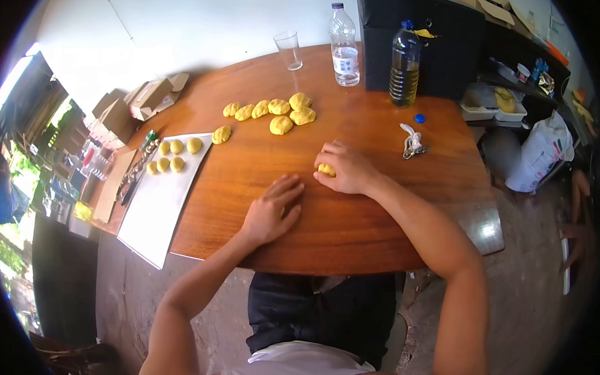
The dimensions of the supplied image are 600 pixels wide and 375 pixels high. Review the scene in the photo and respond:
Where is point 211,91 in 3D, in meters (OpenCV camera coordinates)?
(-0.383, -0.414, 0.749)

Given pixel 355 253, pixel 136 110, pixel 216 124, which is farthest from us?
pixel 136 110

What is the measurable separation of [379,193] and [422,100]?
1.312 ft

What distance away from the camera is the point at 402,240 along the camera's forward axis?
1.118 feet

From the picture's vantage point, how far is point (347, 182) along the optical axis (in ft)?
1.226

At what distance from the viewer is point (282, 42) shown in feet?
1.949

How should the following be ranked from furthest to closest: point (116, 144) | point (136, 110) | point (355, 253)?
point (116, 144)
point (136, 110)
point (355, 253)

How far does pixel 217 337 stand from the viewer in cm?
93.7

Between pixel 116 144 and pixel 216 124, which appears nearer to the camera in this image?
pixel 216 124

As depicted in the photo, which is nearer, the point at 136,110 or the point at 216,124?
the point at 216,124

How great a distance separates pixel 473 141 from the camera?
38.7 centimetres

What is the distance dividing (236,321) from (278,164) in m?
1.046

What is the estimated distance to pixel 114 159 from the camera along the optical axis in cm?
79.7

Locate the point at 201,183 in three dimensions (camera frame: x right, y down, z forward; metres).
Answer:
(-0.272, -0.010, 0.516)

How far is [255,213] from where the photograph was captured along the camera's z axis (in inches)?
14.91

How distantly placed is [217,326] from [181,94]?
1.376 m

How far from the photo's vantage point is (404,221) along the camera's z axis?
12.68 inches

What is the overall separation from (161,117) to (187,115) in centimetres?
25.1

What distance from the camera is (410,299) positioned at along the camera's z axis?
807 mm

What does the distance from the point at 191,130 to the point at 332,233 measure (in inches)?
24.16

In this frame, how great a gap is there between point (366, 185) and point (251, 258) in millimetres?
266

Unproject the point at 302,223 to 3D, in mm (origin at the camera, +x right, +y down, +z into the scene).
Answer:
(5, 70, 392)
